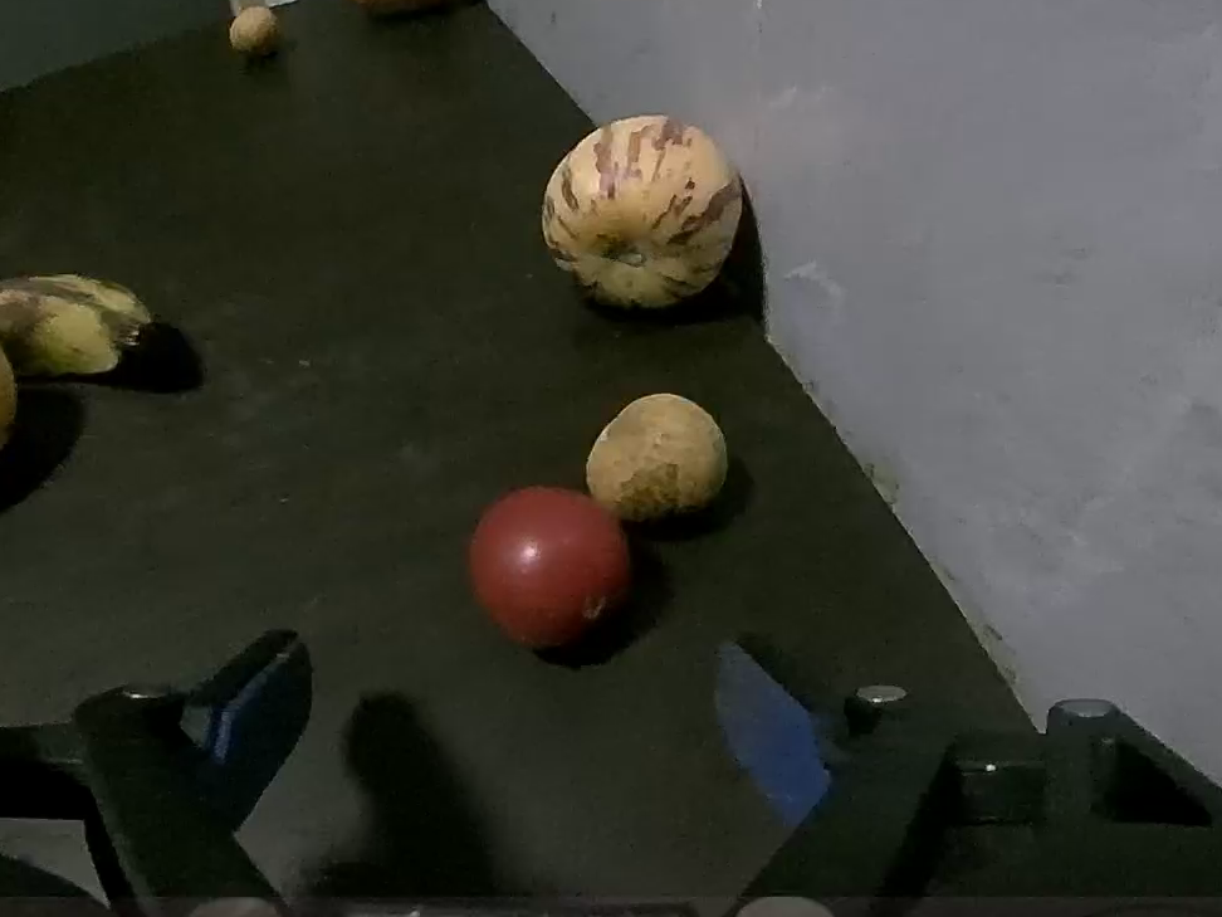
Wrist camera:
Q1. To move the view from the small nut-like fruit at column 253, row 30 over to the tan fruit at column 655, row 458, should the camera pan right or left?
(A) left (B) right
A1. B

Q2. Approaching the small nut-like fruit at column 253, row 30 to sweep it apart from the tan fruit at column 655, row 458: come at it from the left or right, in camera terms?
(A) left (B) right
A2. B

